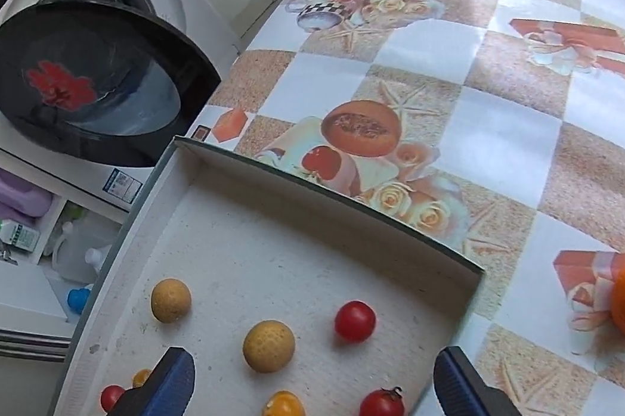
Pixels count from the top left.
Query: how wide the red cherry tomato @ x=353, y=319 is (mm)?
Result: About 19 millimeters.
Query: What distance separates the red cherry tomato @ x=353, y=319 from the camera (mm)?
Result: 171 millimeters from the camera.
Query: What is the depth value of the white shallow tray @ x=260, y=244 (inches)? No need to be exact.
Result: Maybe 9 inches.
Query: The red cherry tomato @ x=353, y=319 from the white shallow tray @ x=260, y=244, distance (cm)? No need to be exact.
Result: roughly 8 centimeters
